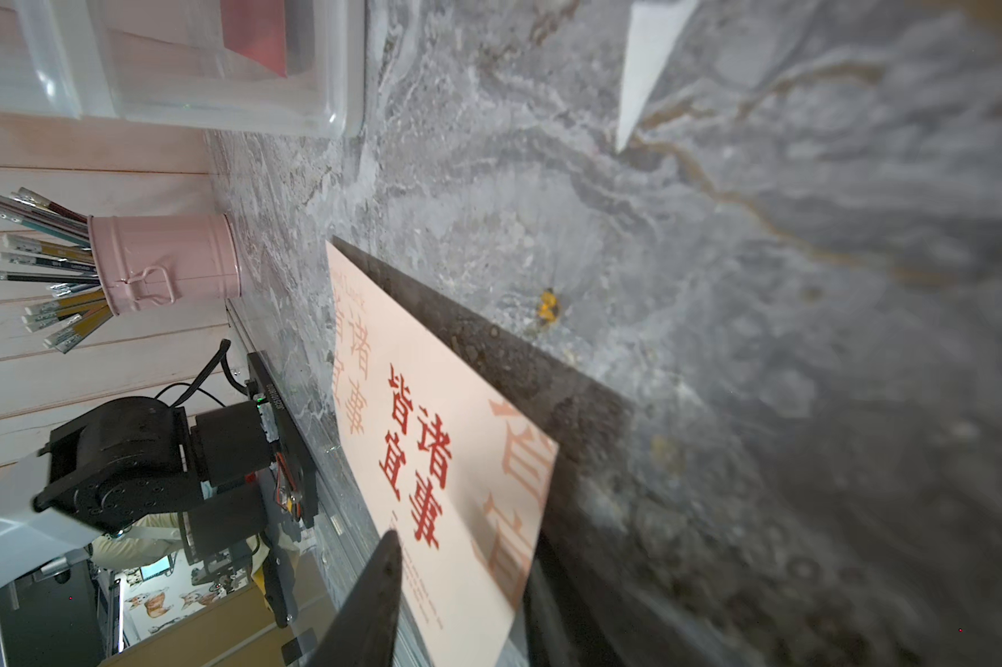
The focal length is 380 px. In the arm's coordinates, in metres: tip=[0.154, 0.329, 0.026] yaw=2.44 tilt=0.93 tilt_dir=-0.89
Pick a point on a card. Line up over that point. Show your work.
Card: pixel (443, 447)
Spot straight below the gripper: (477, 545)
Gap right in the picture ≈ -0.019 m
Gap up in the picture ≈ 0.017 m
Picture right, in the arm's axes = (cos(yaw), sin(yaw)) = (cos(2.44), sin(2.44)) = (-0.764, 0.645)
Picture up, in the arm's axes = (-sin(yaw), cos(yaw)) = (-0.645, -0.764)
Move = gap right × picture right + gap up × picture up = -0.019 × (-0.764, 0.645) + 0.017 × (-0.645, -0.764) = (0.004, -0.025) m
Target = tip + move = (0.154, 0.329) + (0.004, -0.025) = (0.158, 0.304) m
Length of the move = √(0.004² + (-0.025)²) = 0.025 m
Lined up to begin with (within 0.02 m)? 0.025 ≥ 0.02, so no
